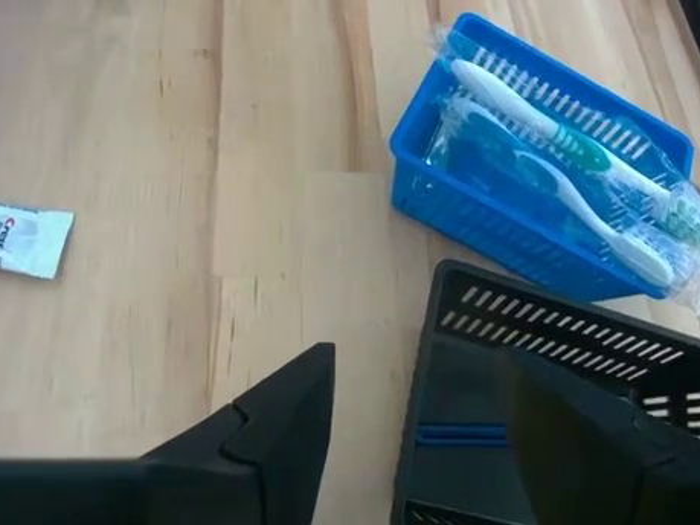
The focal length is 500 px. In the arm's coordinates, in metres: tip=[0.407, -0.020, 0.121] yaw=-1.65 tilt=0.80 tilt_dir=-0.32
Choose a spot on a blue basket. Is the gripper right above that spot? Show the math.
Blue basket: at (537, 199)
Where the gripper would land: (333, 430)
Error right in the picture: about 0.102 m
Error up in the picture: about 0.120 m
Picture right, in the arm's axes = (cos(yaw), sin(yaw)) = (cos(-1.65), sin(-1.65)) = (-0.079, -0.997)
Picture up, in the arm's axes = (-sin(yaw), cos(yaw)) = (0.997, -0.079)
Move = error right * picture right + error up * picture up = 0.102 * (-0.079, -0.997) + 0.120 * (0.997, -0.079) = (0.112, -0.111) m
New position = tip + move = (0.407, -0.020) + (0.112, -0.111) = (0.519, -0.131) m
Length of the move = sqrt(0.112^2 + (-0.111)^2) = 0.158 m
Lined up (within 0.02 m)? 0.158 >= 0.02, so no
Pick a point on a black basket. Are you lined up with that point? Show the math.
Black basket: at (473, 382)
Where the gripper would land: (333, 430)
Error right in the picture: about 0.071 m
Error up in the picture: about 0.026 m
Picture right, in the arm's axes = (cos(yaw), sin(yaw)) = (cos(-1.65), sin(-1.65)) = (-0.079, -0.997)
Picture up, in the arm's axes = (-sin(yaw), cos(yaw)) = (0.997, -0.079)
Move = error right * picture right + error up * picture up = 0.071 * (-0.079, -0.997) + 0.026 * (0.997, -0.079) = (0.020, -0.073) m
New position = tip + move = (0.407, -0.020) + (0.020, -0.073) = (0.427, -0.093) m
Length of the move = sqrt(0.020^2 + (-0.073)^2) = 0.076 m
Lined up (within 0.02 m)? 0.076 >= 0.02, so no
